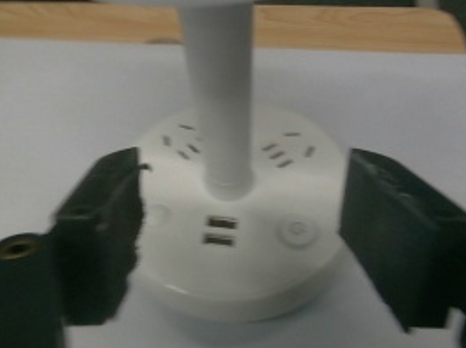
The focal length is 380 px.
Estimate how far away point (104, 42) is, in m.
0.32
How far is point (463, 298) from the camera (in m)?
0.07
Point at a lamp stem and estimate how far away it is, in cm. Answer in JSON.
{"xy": [219, 25], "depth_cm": 11.1}
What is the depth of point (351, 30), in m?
0.34
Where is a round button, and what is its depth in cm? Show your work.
Position in the image: (298, 229)
Edges: (279, 231), (317, 231)
Apparent size = 317 - 279 = 38 px
Real size ≈ 1.6 cm
Depth = focal length * real size / apparent size = 380 * 1.6 / 38 = 16.0 cm
